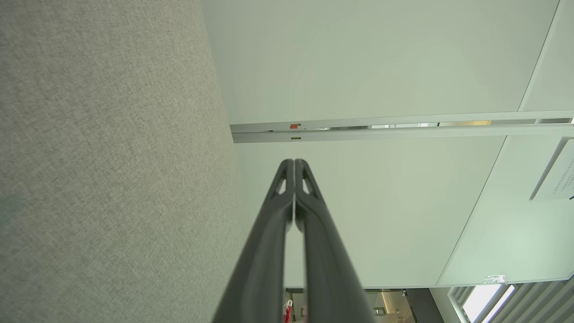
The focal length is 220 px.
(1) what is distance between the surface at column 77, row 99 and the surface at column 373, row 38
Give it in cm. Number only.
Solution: 68.9
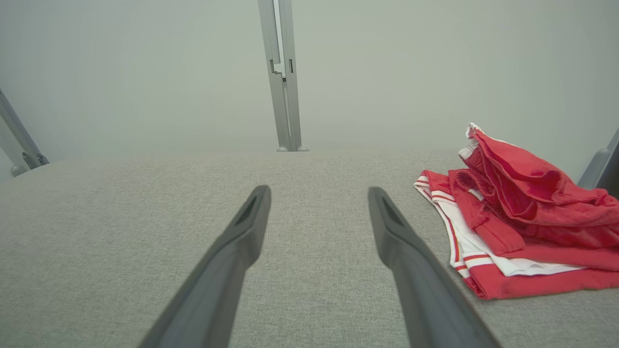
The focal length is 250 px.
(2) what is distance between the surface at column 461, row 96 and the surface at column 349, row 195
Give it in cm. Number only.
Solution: 55.3
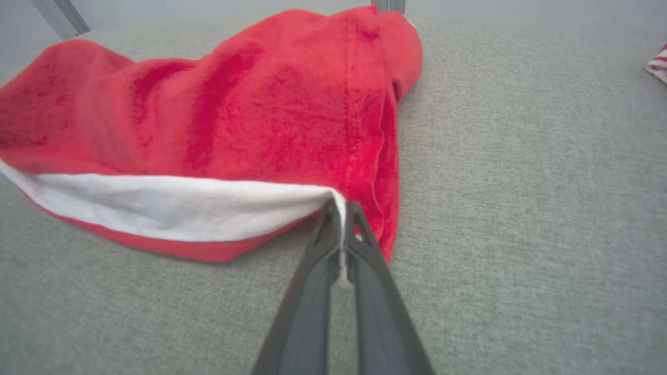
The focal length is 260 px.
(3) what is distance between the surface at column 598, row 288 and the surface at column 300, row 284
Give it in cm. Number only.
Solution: 12.6
